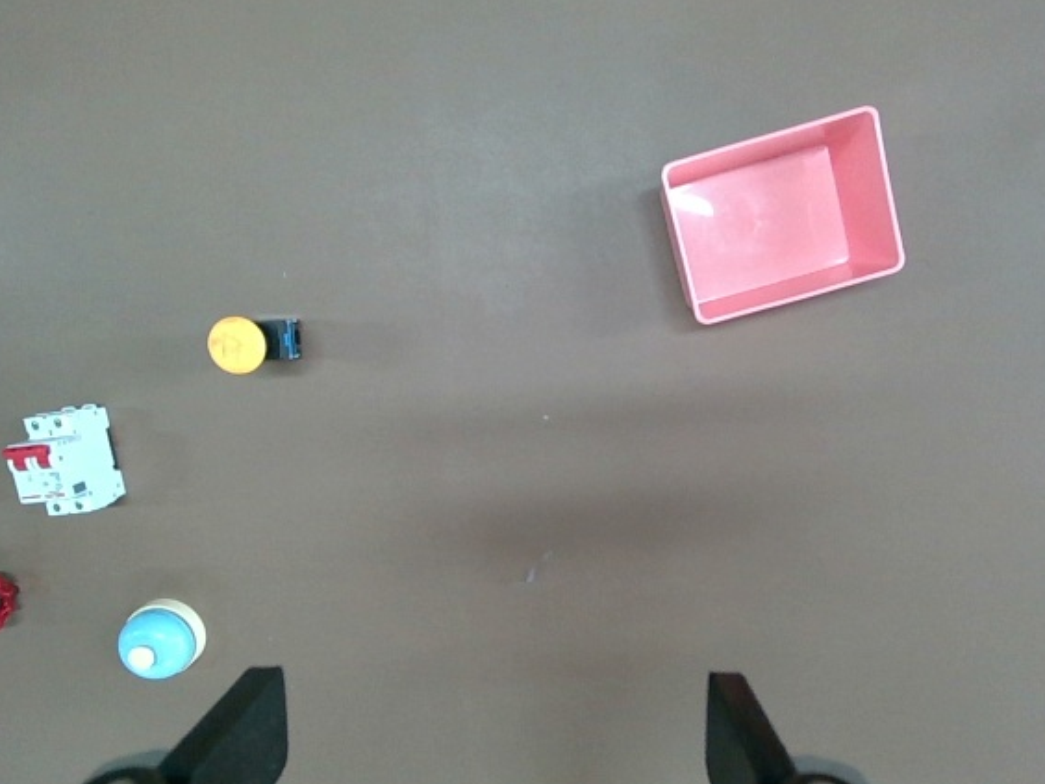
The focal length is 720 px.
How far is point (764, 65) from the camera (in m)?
0.520
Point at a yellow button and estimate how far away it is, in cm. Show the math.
Pixel: (236, 338)
Opposite edges: (208, 345), (265, 345)
Apparent size = 265 - 208 = 57 px
Physical size ≈ 3.9 cm
Depth = focal length * physical size / apparent size = 720 * 3.9 / 57 = 49.3 cm
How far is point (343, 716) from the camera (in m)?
0.630
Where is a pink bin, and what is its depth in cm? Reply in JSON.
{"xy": [782, 217], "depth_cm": 53.9}
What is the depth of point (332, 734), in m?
0.634
